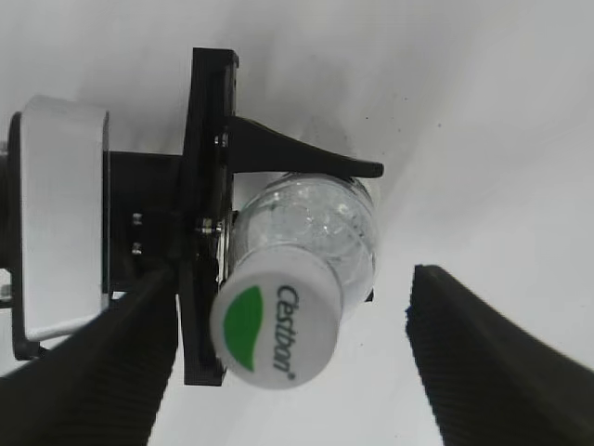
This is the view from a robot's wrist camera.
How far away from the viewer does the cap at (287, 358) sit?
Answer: 10.6cm
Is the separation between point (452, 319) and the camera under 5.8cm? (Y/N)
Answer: N
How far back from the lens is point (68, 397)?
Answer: 6.8cm
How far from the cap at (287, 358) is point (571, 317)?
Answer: 22.7cm
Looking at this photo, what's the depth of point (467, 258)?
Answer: 27.0cm
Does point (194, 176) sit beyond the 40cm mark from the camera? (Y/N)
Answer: N
